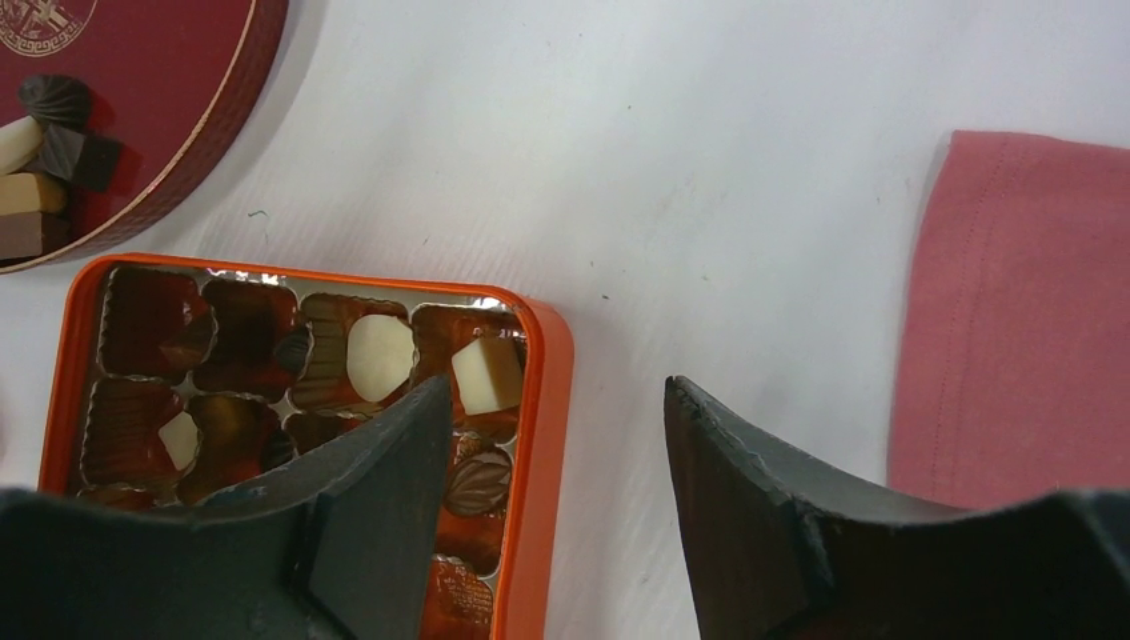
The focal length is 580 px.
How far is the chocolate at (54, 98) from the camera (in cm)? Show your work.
Real size ≈ 2.3 cm
Opposite edges: (52, 122), (57, 75)
Size in pixels = √((57 − 52)² + (122 − 75)²) = 47 px
Distance = focal length × real size ÷ size in pixels = 580 × 2.3 ÷ 47 = 28.4 cm
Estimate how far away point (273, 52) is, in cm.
26.3
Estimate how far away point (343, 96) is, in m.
0.259
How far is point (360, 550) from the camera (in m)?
0.081
